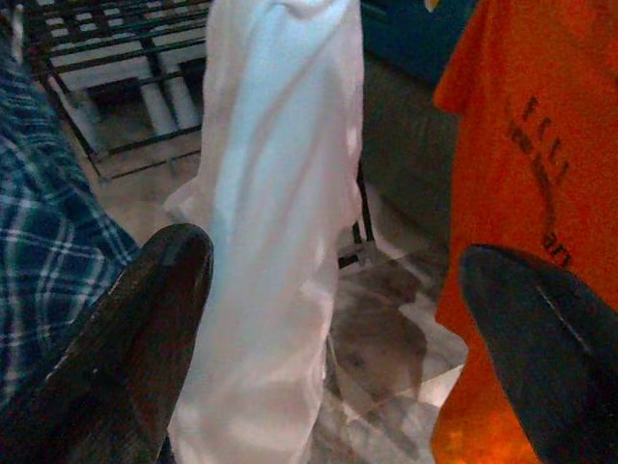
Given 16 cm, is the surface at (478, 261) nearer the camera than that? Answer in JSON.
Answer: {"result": true}
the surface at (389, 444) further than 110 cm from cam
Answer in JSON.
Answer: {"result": false}
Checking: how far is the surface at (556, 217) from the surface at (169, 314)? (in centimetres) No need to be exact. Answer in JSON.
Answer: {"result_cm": 36}
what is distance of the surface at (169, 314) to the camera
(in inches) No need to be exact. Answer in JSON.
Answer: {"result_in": 3}
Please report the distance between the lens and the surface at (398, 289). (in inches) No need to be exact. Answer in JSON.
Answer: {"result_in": 35}
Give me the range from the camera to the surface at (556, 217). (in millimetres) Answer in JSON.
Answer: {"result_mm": 338}
